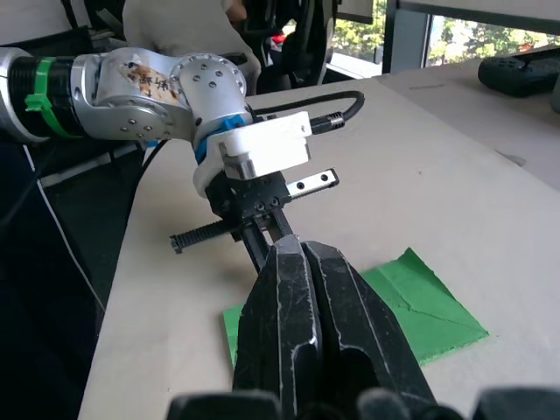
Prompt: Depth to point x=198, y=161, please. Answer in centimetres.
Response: 24.4 centimetres

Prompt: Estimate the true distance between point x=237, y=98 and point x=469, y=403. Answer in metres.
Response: 0.233 metres

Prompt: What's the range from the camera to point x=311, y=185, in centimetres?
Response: 23.0 centimetres

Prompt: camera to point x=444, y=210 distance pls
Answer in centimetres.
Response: 29.6 centimetres

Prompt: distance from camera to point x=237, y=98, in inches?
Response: 9.7 inches

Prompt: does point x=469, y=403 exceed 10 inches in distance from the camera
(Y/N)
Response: N

